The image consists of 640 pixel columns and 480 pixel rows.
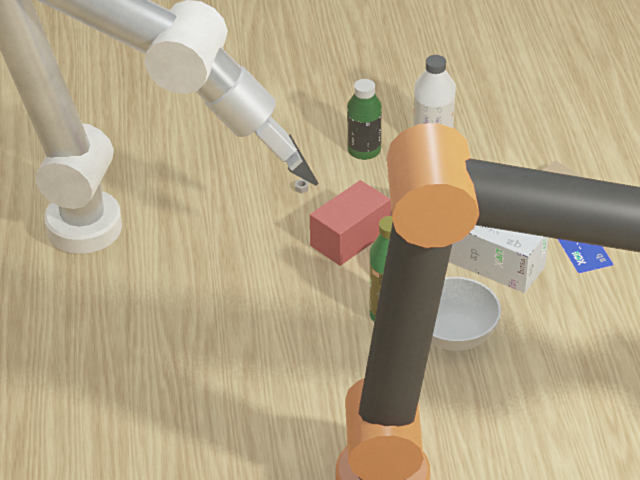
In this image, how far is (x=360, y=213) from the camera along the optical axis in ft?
7.786

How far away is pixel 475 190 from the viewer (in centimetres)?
173.8

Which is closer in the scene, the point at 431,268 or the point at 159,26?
the point at 431,268

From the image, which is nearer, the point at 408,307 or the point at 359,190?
the point at 408,307

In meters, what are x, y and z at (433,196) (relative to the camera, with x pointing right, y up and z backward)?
(0.114, 0.044, -1.714)

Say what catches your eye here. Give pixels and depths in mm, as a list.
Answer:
- box (348, 222): 2360 mm
- card (586, 256): 2391 mm

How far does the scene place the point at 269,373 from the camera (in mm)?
2240

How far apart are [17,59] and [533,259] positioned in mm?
738

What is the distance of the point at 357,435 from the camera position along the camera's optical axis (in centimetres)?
198.4

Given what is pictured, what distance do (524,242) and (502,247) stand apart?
0.031 meters

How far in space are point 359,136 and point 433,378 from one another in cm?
45.3

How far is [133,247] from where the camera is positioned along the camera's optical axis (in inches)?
95.27

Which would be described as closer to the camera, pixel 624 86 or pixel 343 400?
pixel 343 400

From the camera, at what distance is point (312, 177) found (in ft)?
7.298

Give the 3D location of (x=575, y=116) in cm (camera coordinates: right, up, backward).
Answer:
(39.2, 19.0, -261.9)

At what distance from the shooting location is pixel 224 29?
7.138 feet

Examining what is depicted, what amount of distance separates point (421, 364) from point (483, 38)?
3.227ft

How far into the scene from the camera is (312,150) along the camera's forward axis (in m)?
2.570
